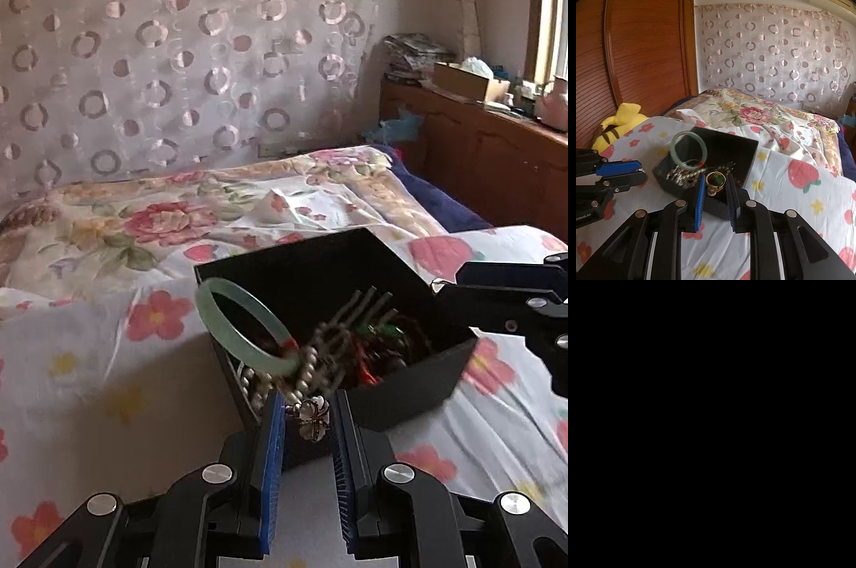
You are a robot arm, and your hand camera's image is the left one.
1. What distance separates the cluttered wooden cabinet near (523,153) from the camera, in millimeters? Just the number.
1232
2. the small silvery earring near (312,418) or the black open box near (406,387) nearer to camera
small silvery earring
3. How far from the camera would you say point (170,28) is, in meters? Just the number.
1.479
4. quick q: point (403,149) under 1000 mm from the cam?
No.
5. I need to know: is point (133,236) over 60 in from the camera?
No.
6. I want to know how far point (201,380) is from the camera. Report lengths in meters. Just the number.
0.238
